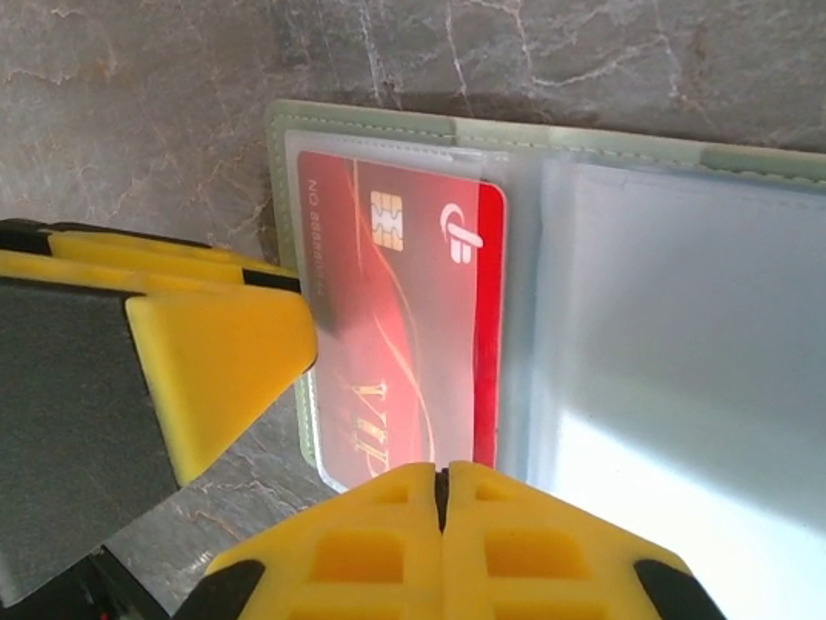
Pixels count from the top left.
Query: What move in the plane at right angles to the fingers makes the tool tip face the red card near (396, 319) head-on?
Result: left by 0.011 m; up by 0.009 m
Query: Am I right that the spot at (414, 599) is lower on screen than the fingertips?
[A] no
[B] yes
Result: [B] yes
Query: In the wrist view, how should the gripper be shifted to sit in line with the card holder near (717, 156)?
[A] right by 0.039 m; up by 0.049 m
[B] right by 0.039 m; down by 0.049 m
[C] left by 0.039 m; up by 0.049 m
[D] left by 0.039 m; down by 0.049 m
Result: [A] right by 0.039 m; up by 0.049 m
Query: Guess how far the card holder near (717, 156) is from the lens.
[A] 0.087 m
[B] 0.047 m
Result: [A] 0.087 m
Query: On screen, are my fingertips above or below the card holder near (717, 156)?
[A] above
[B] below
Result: [B] below
